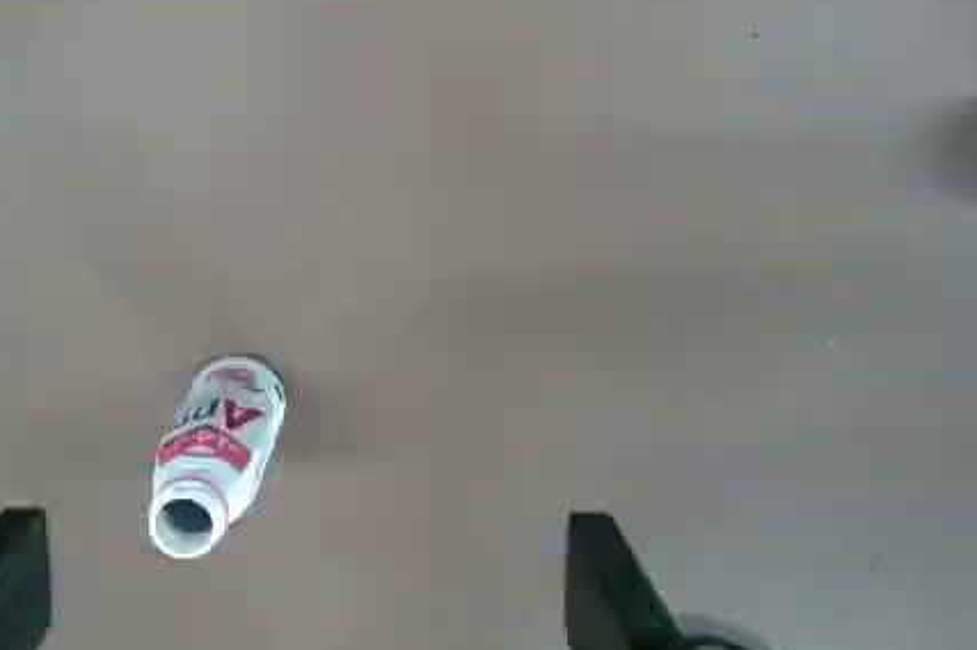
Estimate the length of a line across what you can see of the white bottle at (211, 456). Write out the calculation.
Physical size: about 6.1 cm
Opposite edges: (164, 433), (258, 480)
Apparent size = sqrt((258 - 164)^2 + (480 - 433)^2) = 105 px
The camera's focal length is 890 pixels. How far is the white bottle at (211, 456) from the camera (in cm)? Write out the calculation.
Distance = focal length * physical size / apparent size = 890 * 6.1 / 105 = 51.7 cm
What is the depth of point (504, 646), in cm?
66.7
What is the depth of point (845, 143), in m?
0.607
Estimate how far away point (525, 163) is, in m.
0.612
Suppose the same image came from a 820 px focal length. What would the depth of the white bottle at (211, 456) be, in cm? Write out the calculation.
Distance = focal length * physical size / apparent size = 820 * 6.1 / 105 = 47.6 cm
